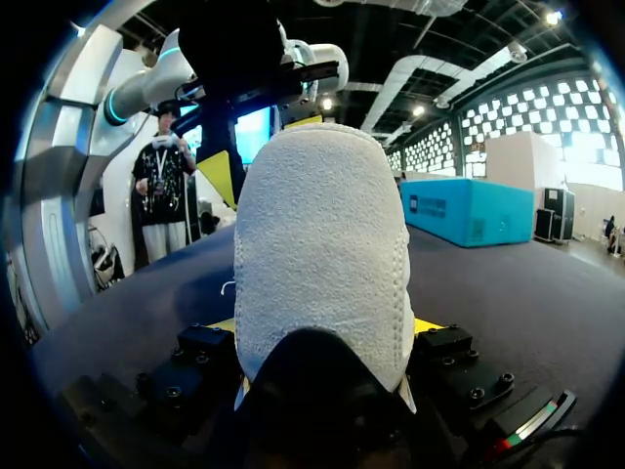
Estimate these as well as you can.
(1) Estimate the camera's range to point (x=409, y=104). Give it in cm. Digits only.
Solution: 529.6
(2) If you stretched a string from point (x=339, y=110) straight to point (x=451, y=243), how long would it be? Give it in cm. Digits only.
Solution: 722.5
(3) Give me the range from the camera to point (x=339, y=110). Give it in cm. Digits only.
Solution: 607.4
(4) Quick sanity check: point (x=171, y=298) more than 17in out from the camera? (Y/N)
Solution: N
